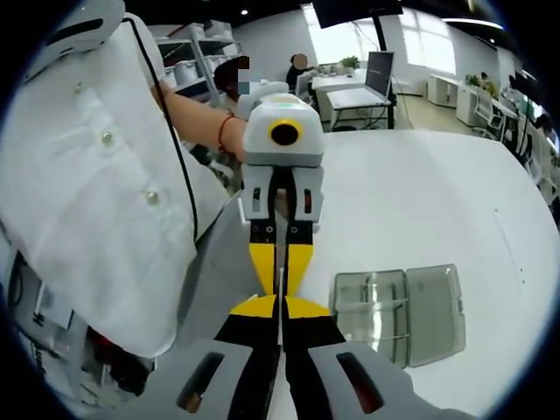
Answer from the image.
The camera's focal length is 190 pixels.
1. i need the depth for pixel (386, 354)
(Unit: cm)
around 18.9 cm
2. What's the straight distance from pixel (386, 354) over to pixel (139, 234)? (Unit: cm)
around 36.5 cm
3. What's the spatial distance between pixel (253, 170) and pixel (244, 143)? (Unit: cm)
around 3.1 cm
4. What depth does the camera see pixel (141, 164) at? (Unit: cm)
around 14.8 cm
